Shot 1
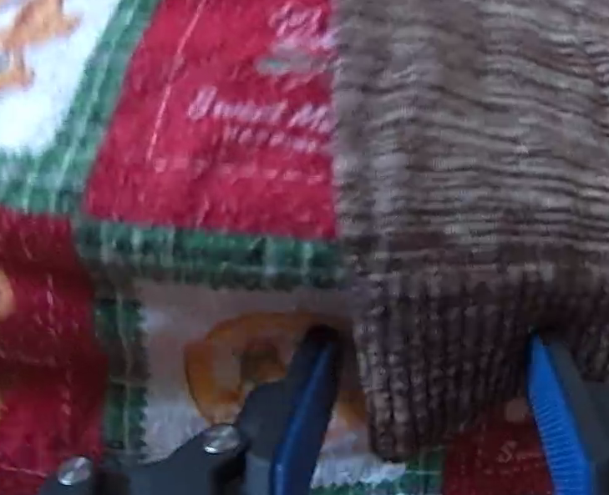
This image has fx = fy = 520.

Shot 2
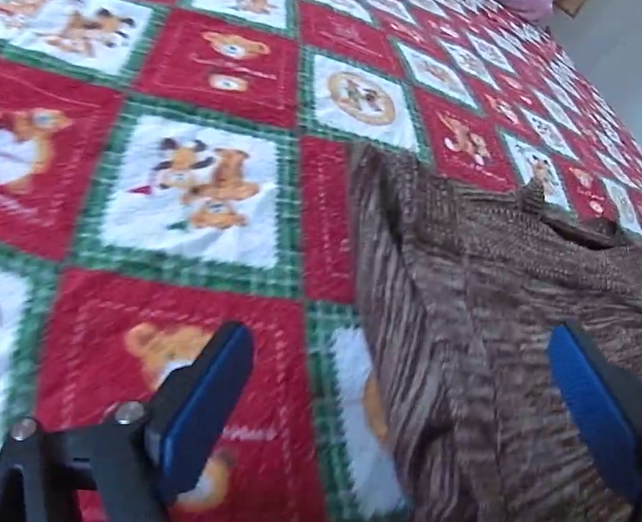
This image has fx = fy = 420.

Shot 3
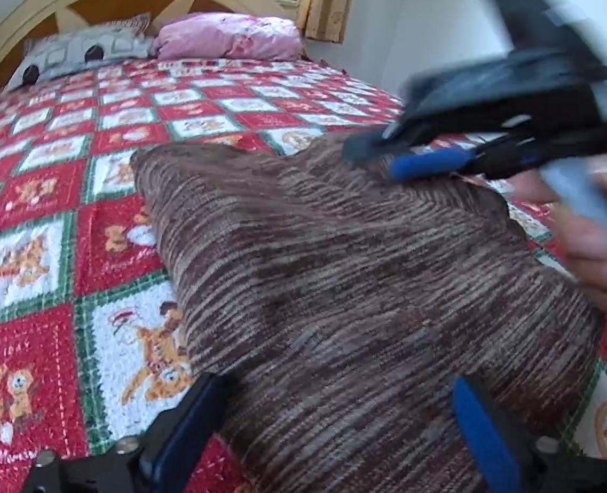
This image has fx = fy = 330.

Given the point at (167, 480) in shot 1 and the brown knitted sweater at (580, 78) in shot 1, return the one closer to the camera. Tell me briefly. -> It looks like the point at (167, 480) in shot 1 is nearer.
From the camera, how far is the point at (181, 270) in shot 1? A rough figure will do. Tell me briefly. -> Depth: 10 cm.
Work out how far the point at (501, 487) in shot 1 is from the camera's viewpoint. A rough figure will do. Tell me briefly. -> 13 cm from the camera.
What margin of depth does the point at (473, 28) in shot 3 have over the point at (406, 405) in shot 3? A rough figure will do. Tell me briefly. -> My estimate is 122 cm.
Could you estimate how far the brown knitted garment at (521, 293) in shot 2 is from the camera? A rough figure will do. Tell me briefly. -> About 20 cm from the camera.
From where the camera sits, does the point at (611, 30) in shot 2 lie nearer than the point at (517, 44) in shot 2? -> No
